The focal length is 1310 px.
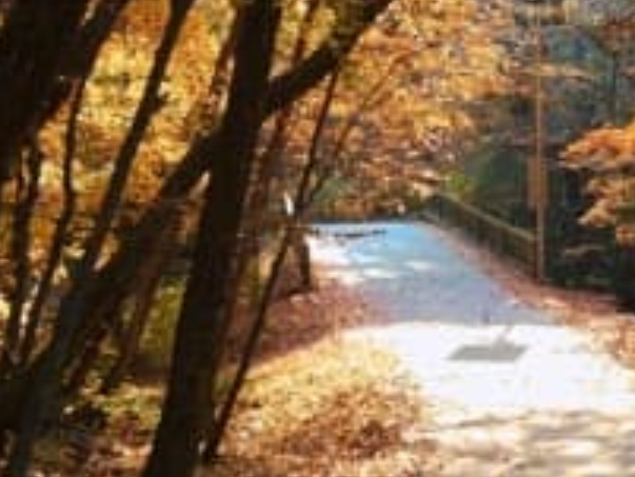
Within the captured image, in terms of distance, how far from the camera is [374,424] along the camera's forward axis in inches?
618

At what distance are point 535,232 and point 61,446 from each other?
24.5 meters

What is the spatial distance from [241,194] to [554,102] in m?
29.5

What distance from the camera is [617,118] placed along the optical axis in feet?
112

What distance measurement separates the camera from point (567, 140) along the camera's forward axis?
121 ft

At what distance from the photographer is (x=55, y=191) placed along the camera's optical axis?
559 inches

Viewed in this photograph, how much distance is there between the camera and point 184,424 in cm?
992

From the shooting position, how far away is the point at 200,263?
377 inches

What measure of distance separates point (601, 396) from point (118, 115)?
7500mm

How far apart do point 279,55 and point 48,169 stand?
261 cm

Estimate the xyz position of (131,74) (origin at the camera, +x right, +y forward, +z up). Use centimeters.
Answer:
(-175, 1302, 158)

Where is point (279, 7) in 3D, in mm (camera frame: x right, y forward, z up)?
(-238, 8959, 1549)

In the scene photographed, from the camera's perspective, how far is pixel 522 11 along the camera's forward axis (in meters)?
18.2

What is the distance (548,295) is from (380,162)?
30.2ft

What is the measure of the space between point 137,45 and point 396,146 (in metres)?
11.5

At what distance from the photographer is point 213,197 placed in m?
9.53

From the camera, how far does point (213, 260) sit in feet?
31.3

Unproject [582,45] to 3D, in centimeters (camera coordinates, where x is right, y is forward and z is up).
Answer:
(848, 4130, 618)
